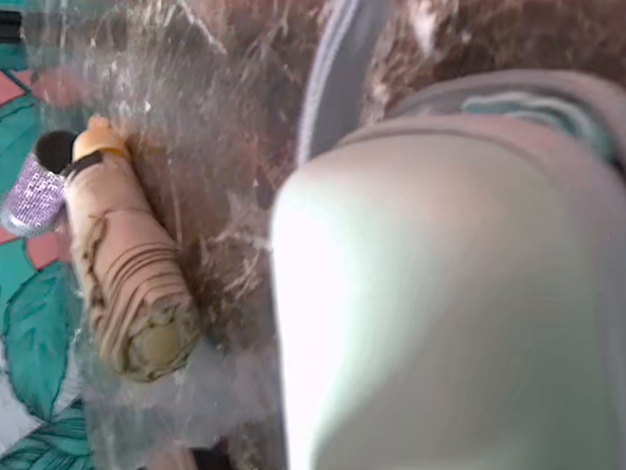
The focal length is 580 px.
I'd like the distance from the camera to pixel x=104, y=330. (Unit: centimetres) No need to be exact.
33 cm
Depth-wise, which is further back, pixel x=213, y=258 or pixel x=255, y=97?
pixel x=213, y=258
Tell me the distance from the viewpoint to pixel x=173, y=170. (Unit: centimetres) No need to be exact.
35 cm
Which is closer to the camera if you compare pixel x=278, y=116 and pixel x=229, y=290?
pixel x=278, y=116
From the camera, how far is pixel x=169, y=65 in centimetres? No need to be exact.
33 cm
What is the true 3D distance from pixel x=173, y=170 to pixel x=104, y=330 in centimetres? No need to be exact.
8 cm
distance from pixel x=278, y=116 to pixel x=255, y=97 in centimetres? No need to be exact.
2 cm
